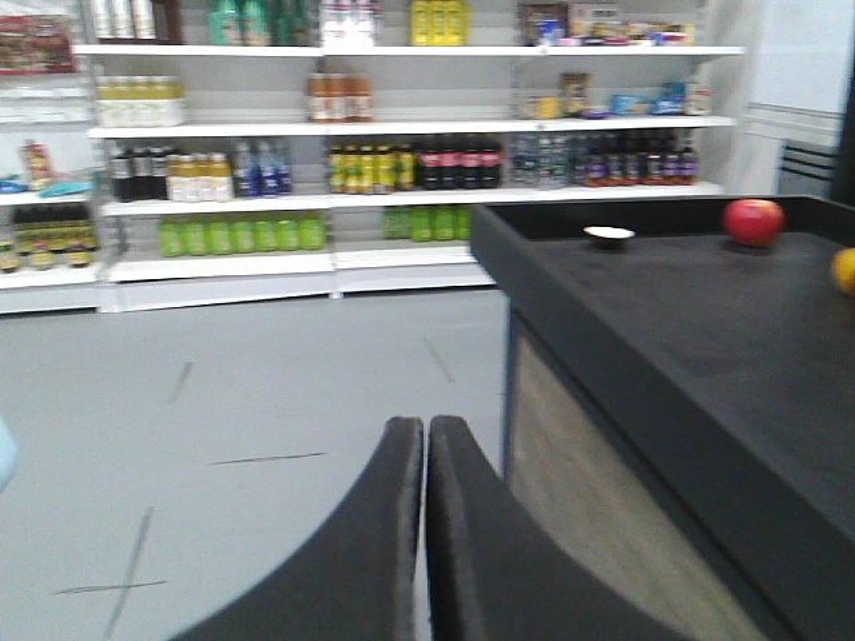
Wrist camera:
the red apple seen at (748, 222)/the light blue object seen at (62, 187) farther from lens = light blue object
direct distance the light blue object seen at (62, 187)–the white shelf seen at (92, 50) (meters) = 0.53
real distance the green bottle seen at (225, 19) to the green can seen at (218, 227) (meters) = 0.83
